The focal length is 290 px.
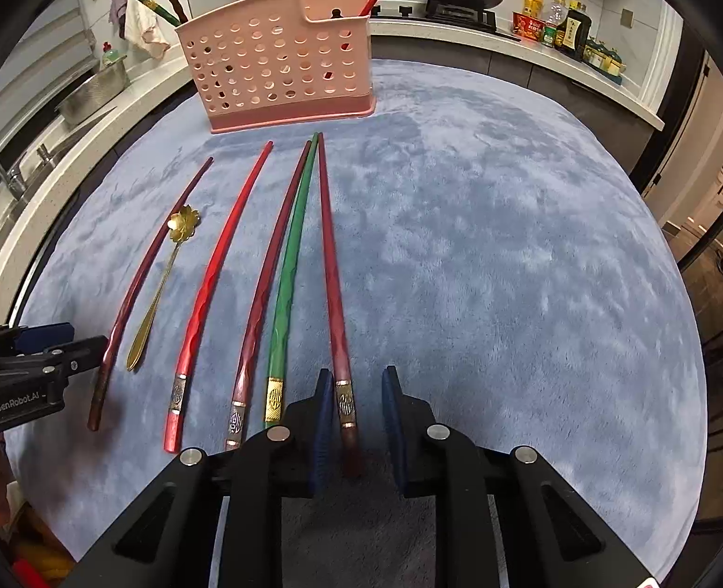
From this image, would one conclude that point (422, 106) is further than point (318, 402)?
Yes

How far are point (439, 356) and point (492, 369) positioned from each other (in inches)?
1.01

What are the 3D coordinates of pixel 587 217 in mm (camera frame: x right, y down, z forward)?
(169, -59, 163)

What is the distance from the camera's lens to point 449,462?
6.3 cm

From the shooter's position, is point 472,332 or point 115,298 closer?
point 472,332

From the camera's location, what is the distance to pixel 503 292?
138 millimetres

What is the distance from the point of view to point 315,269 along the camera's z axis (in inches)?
5.97

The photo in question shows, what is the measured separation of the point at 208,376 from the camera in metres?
0.125

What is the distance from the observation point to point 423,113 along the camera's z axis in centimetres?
23.5

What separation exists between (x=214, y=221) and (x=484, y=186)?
18.6cm

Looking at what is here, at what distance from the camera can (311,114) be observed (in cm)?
24.3

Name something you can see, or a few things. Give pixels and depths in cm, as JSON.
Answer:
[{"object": "chopsticks", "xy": [287, 273], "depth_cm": 15.0}, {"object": "holder", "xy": [282, 67], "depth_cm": 19.7}, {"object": "cloth", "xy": [498, 273], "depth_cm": 14.4}]

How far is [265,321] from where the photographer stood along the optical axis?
139 millimetres

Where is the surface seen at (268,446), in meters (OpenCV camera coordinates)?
(-0.025, 0.041, 0.068)

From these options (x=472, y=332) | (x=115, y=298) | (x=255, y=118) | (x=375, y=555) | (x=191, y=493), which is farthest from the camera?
(x=255, y=118)

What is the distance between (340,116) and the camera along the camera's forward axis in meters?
0.242

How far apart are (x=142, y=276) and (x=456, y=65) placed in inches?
34.57

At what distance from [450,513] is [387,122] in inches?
10.73
